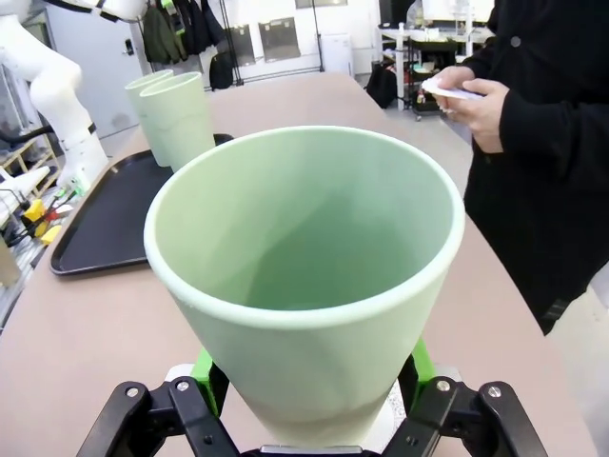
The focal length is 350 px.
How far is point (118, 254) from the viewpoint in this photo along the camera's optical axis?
387mm

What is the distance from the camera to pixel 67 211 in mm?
800

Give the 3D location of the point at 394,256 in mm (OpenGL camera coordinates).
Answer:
(30, -6, -118)

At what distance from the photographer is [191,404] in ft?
0.283

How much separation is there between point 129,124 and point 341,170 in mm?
4507

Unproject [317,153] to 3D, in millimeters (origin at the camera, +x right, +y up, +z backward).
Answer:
(3, 28, -113)

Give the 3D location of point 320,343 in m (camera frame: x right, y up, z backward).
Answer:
(0.002, -0.019, -0.061)

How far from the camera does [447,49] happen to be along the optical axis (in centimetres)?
240.7

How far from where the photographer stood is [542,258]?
437 millimetres

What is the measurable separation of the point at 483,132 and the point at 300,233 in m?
0.363

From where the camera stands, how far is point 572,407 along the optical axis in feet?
0.592

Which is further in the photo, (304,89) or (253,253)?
(304,89)

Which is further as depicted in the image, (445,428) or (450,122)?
(450,122)

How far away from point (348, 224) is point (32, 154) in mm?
3838

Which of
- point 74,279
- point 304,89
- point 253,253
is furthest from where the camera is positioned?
point 304,89

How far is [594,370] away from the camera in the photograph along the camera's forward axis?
3.053 ft

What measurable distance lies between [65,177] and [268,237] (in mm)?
971

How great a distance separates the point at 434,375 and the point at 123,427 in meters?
0.095

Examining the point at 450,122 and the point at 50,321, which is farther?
the point at 450,122

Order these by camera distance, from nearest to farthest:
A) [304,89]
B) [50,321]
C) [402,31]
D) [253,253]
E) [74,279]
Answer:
1. [253,253]
2. [50,321]
3. [74,279]
4. [304,89]
5. [402,31]

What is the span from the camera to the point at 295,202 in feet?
0.403

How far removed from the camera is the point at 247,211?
0.386 ft

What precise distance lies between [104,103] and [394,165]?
457.1 centimetres
